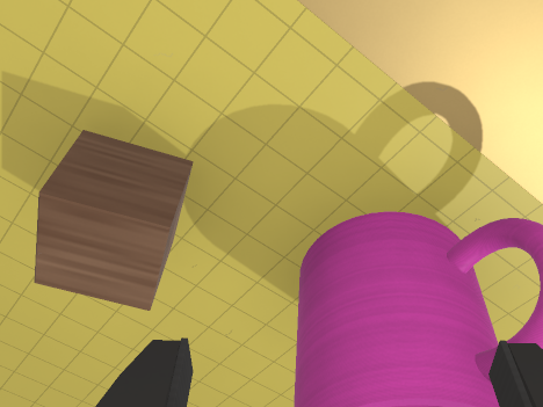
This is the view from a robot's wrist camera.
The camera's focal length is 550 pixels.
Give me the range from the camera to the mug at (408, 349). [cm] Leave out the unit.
16.0
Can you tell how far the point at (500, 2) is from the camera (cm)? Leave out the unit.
16.5
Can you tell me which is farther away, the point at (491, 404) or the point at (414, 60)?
point at (414, 60)
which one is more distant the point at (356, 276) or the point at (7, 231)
point at (7, 231)
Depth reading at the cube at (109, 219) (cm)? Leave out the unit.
17.3
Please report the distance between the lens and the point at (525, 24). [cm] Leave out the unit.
16.9
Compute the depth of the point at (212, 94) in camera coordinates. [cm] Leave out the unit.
19.0
